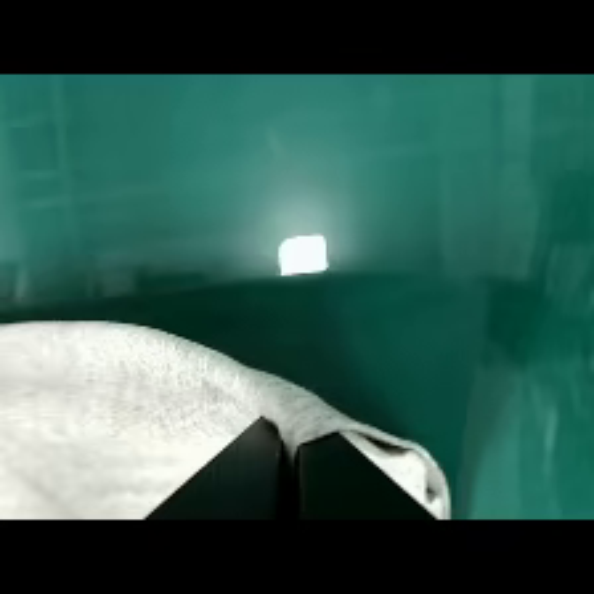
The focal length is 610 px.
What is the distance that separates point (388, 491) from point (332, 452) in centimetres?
2.1

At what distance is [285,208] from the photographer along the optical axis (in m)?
0.228

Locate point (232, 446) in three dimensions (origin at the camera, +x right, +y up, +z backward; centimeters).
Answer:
(-0.6, -2.6, -13.5)

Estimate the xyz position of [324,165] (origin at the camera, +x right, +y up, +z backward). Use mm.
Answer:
(25, 60, -222)

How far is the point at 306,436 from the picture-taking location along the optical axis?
5.52 inches

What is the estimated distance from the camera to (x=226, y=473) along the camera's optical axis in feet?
0.398

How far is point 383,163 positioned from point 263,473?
13.8 cm

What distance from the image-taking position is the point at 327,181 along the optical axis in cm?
22.3

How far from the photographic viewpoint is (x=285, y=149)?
8.82 inches

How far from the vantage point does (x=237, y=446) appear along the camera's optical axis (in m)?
0.135

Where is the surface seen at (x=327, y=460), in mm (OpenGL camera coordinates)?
(15, -27, -127)

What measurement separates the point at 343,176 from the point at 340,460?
12.7 cm

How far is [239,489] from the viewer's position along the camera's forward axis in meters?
0.115

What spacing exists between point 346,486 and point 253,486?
1.8 centimetres

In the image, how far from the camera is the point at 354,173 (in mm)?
221

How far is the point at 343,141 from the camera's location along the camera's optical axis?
22.0 cm
